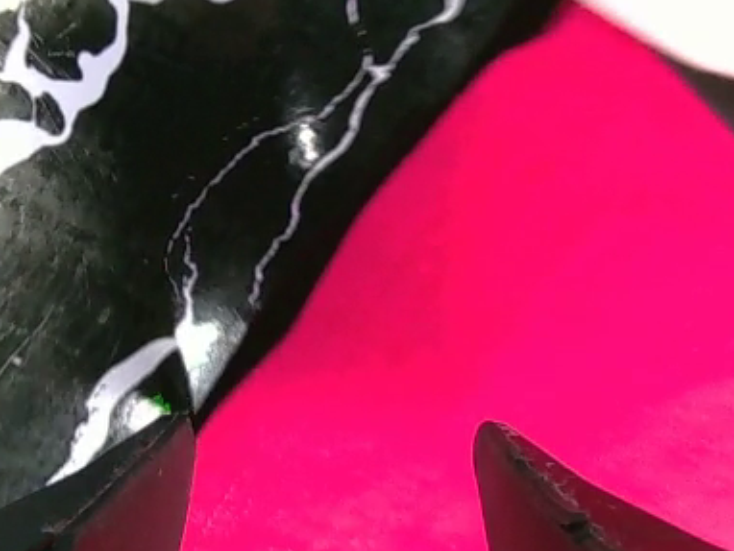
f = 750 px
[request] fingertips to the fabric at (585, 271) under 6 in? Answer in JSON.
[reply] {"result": true}
